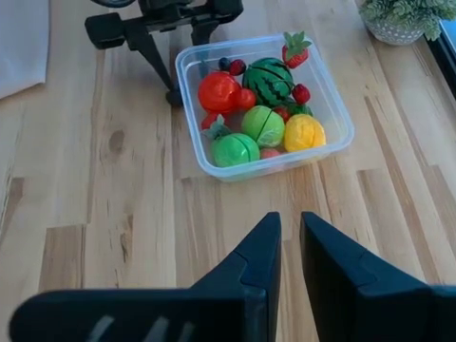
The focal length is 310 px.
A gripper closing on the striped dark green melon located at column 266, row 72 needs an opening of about 5.3 cm.
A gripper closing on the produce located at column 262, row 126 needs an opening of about 5.3 cm.
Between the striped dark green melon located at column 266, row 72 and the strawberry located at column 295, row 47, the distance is 5.1 cm.
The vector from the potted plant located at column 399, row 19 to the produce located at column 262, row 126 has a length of 26.4 cm.
